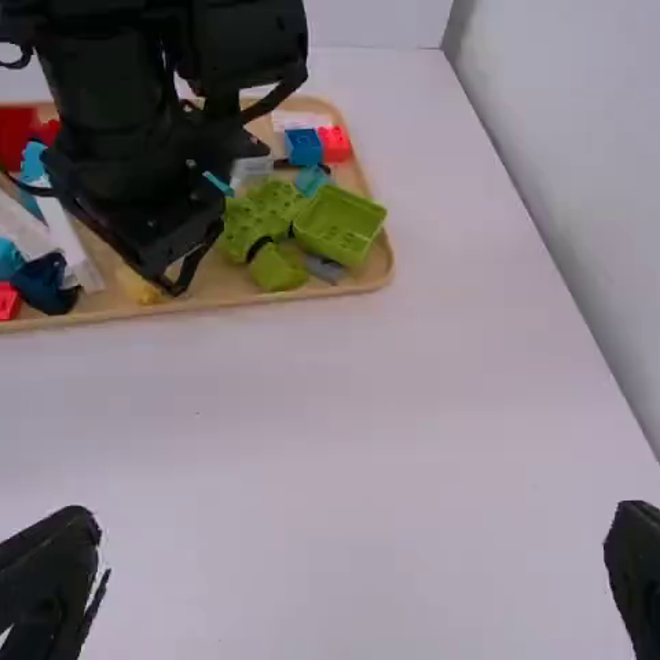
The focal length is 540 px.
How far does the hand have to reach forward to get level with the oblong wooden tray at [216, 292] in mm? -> 346mm
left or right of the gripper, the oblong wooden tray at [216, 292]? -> left
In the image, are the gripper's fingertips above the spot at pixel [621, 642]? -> yes
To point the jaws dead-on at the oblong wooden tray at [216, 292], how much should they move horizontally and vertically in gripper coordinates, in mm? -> left by 114mm, down by 89mm
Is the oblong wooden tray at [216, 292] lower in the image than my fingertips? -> no
